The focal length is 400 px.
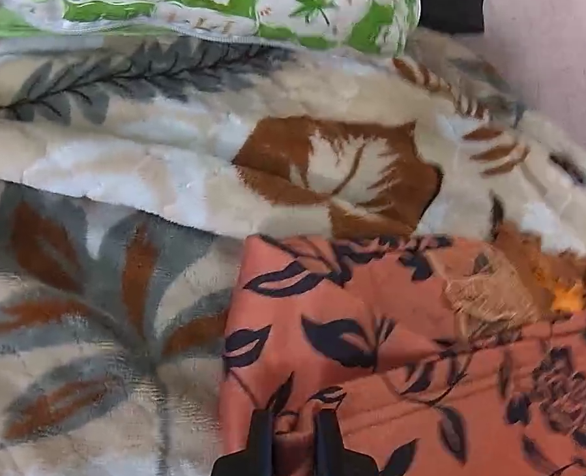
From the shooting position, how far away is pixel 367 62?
0.949ft

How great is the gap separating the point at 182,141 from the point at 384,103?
0.157 meters

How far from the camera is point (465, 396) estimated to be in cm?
16.5

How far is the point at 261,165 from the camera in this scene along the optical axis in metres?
0.206

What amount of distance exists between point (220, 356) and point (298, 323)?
4.0 centimetres

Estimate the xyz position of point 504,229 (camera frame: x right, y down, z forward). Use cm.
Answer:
(14.6, -1.1, 25.1)

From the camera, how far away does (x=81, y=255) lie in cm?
16.2

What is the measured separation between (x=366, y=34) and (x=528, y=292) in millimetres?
188

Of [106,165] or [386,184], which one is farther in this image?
[386,184]

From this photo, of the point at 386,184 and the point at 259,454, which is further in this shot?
the point at 386,184

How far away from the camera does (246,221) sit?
0.179 m

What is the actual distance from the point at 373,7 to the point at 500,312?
18.1 centimetres

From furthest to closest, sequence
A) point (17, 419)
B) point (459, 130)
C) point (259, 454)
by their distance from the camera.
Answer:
1. point (459, 130)
2. point (17, 419)
3. point (259, 454)

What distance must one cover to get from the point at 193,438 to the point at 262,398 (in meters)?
0.036

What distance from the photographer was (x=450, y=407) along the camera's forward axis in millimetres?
158

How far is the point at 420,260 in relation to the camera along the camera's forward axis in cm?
20.5

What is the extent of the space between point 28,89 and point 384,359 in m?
0.236

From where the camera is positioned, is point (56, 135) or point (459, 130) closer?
point (56, 135)

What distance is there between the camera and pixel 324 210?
19.9 centimetres

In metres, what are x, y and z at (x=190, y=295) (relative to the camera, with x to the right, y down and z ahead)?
(-0.046, 0.025, 0.173)

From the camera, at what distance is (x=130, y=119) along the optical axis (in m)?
0.188

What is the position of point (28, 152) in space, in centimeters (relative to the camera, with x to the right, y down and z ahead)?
(-12.1, -4.6, 15.4)

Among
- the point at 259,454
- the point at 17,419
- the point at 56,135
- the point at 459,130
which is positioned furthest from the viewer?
the point at 459,130
